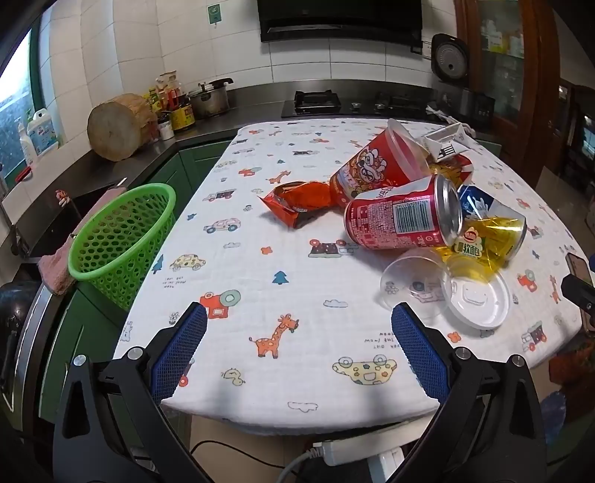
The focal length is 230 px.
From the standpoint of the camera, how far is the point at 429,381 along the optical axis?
6.5cm

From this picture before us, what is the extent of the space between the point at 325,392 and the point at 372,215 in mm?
160

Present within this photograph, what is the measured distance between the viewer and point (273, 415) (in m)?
0.14

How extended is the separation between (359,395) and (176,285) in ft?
0.72

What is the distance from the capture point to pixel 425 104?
90.9cm

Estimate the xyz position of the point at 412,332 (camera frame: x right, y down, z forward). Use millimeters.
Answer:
(50, 41, 87)

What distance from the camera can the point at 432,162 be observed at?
27.1cm

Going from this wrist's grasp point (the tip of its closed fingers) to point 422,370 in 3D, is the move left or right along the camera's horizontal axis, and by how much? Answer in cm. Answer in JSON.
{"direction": "right", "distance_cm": 5.0}

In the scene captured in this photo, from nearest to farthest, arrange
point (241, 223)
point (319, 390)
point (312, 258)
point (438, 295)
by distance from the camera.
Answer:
point (319, 390)
point (438, 295)
point (312, 258)
point (241, 223)

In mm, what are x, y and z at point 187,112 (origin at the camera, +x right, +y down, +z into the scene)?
(-519, -590, 852)

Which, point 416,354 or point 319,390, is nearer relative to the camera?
point 416,354

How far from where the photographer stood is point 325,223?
29.1cm

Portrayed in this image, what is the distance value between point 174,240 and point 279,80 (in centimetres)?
117.8

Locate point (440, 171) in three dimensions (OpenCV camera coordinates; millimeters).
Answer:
(185, -90, 252)

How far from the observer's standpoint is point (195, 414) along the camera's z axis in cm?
13.6

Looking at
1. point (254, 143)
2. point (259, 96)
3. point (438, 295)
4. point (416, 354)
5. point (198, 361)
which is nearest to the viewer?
point (416, 354)

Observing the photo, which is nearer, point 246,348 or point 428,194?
point 428,194

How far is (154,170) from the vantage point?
661mm

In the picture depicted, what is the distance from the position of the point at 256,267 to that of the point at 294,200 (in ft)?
0.29

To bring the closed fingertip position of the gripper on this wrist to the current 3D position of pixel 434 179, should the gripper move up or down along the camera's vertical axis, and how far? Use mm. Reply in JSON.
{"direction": "up", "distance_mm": 84}

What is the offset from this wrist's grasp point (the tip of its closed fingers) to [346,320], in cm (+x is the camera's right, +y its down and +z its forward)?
(4.2, 3.7, 6.2)

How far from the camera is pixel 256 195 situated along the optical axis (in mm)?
355

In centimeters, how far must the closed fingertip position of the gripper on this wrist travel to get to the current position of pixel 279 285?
10.0

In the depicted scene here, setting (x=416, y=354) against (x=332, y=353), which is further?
(x=332, y=353)

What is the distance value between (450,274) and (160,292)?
1.043 ft

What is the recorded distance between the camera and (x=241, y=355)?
0.574ft

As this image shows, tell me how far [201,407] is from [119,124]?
1027 millimetres
